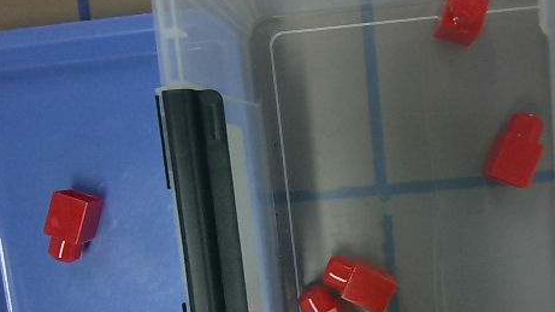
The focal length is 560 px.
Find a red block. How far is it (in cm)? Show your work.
Location: (518, 149)
Edges: (504, 182), (530, 113)
Size in pixels = √((530 − 504)² + (182 − 113)²) = 74 px
Actual size ≈ 5.8 cm
Distance from the camera = focal length × actual size ÷ size in pixels = 560 × 5.8 ÷ 74 = 43.9 cm
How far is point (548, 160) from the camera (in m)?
0.464
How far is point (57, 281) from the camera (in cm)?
48.8
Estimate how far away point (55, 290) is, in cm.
48.9
